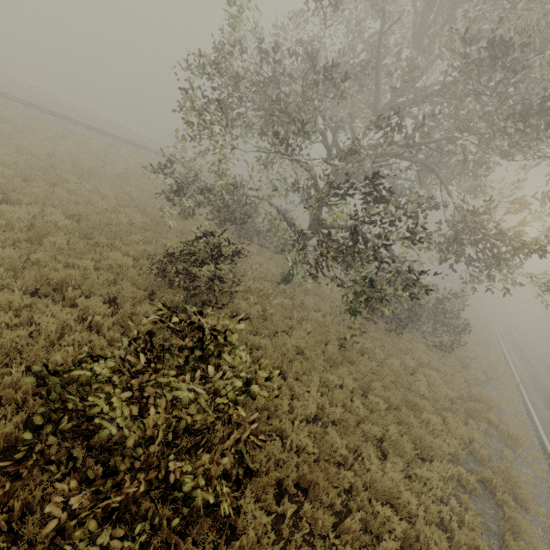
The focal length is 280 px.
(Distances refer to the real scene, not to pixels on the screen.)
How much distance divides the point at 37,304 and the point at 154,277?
10.0ft

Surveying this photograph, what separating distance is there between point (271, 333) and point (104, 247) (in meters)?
6.38

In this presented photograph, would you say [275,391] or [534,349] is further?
[534,349]

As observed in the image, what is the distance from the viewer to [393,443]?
7.50m

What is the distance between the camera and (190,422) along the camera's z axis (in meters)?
2.76

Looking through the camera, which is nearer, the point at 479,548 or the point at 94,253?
the point at 479,548

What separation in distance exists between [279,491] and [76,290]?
6.54 metres

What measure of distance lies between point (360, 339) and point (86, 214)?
12449 millimetres

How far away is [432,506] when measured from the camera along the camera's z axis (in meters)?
6.01

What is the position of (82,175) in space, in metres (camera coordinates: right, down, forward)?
(-10.25, -5.27, 14.61)

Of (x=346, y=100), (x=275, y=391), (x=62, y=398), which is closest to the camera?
(x=275, y=391)

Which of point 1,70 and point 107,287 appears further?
point 1,70

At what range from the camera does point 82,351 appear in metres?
3.38

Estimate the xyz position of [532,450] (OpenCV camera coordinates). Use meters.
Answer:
(9.99, 6.82, 10.67)

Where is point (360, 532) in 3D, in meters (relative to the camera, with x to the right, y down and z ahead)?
(1.53, 4.59, 4.91)

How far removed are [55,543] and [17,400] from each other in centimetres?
229

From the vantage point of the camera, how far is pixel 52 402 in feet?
11.5

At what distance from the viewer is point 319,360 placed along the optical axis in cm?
852

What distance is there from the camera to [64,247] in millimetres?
8320

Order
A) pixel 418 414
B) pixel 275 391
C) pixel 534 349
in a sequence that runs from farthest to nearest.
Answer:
pixel 534 349 → pixel 418 414 → pixel 275 391

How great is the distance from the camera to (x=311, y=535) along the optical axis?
4852mm

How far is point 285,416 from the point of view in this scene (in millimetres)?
6590

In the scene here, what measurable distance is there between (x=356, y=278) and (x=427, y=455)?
18.2ft
